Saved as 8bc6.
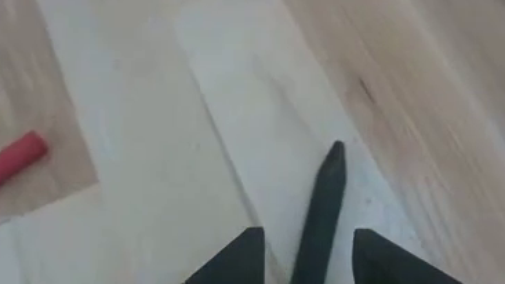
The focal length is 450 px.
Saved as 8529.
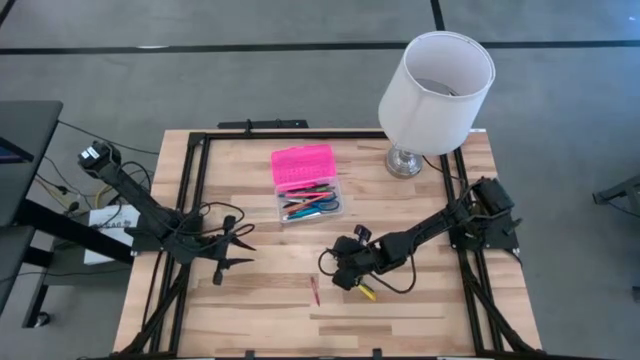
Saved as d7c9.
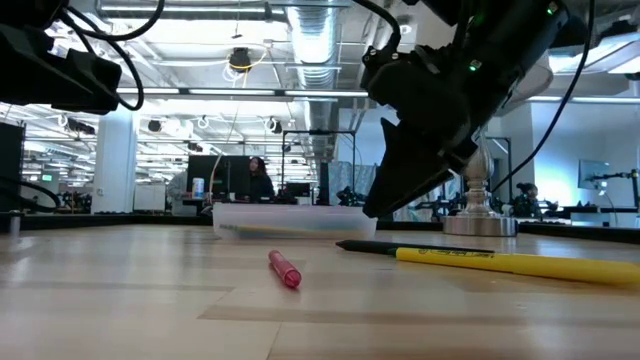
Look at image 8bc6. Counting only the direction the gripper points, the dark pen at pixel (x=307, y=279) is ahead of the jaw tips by 17 mm.
